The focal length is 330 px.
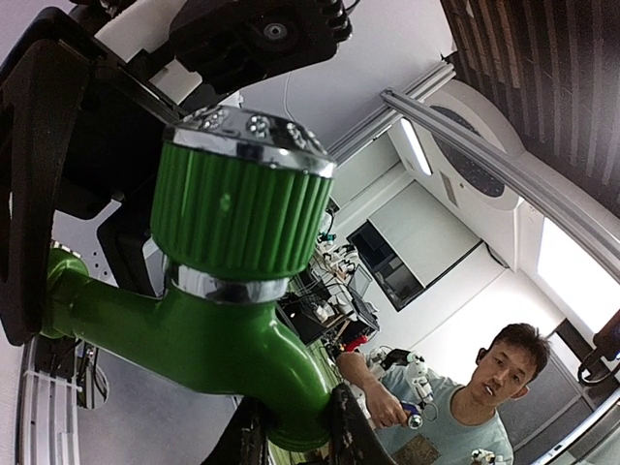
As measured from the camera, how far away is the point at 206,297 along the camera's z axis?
0.070 metres

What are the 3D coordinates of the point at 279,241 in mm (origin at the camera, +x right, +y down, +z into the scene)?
(-5, 3, 70)

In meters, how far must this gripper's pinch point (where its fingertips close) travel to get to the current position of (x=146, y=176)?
0.109

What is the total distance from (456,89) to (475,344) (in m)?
3.474

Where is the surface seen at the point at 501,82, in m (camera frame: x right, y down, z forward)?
(1.712, -1.238, 2.297)

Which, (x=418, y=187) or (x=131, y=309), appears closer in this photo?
(x=131, y=309)

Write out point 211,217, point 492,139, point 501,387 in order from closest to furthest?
point 211,217, point 501,387, point 492,139

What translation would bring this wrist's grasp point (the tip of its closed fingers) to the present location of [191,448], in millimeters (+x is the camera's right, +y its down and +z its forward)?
(-219, 385, 434)

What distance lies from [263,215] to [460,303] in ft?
17.346

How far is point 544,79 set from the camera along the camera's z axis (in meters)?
1.751

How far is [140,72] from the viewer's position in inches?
4.08

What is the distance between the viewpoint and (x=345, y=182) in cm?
578.9

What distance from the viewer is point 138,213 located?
13.1 cm

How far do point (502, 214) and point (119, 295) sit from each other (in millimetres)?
4322

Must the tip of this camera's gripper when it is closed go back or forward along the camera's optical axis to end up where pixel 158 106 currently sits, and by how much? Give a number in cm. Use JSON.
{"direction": "forward", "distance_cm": 1.8}

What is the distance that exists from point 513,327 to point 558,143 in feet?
6.936

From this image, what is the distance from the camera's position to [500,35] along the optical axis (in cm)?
188.9

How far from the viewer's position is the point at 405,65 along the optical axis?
0.636m

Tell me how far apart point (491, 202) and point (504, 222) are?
508 mm

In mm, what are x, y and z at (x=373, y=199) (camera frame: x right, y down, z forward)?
(1240, -485, 5635)

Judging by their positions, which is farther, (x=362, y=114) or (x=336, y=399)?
(x=362, y=114)

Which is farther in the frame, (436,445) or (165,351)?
(436,445)

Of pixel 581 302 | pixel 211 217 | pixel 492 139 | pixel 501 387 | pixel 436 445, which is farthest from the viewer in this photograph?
pixel 581 302

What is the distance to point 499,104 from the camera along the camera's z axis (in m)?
2.533

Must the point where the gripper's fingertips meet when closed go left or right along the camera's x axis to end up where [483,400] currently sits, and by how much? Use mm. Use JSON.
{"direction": "right", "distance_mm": 536}

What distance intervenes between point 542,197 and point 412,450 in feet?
2.971

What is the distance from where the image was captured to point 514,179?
410 millimetres
